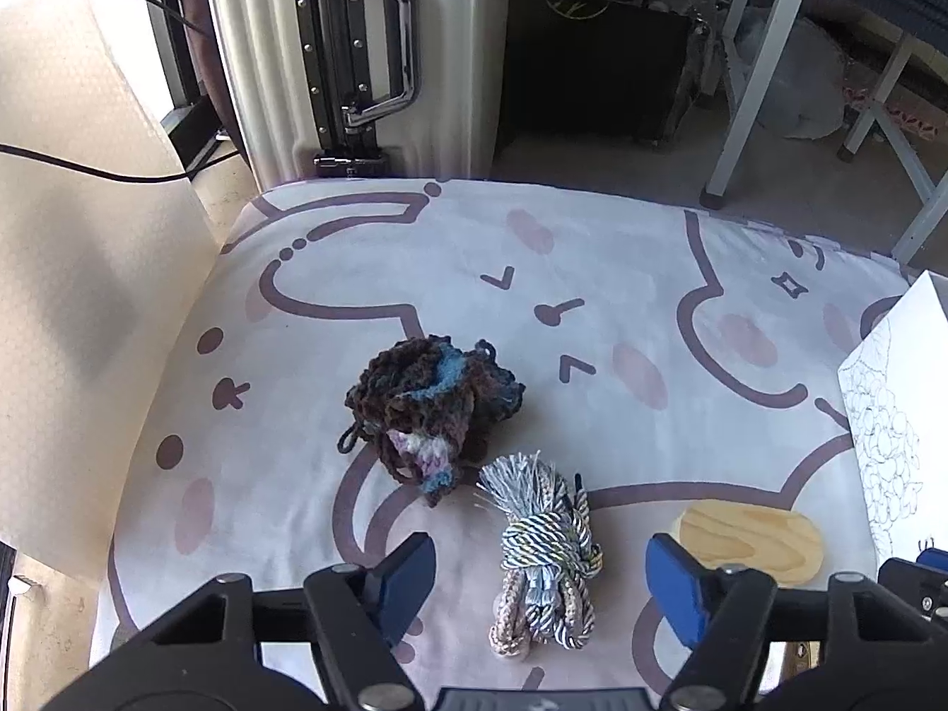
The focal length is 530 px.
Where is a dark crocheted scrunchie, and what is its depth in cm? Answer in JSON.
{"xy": [430, 408], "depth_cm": 24.2}
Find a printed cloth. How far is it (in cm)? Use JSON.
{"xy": [473, 260], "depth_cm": 36.2}
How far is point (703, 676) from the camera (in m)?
0.064
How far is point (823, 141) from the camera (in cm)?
88.8
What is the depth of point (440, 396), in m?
0.240
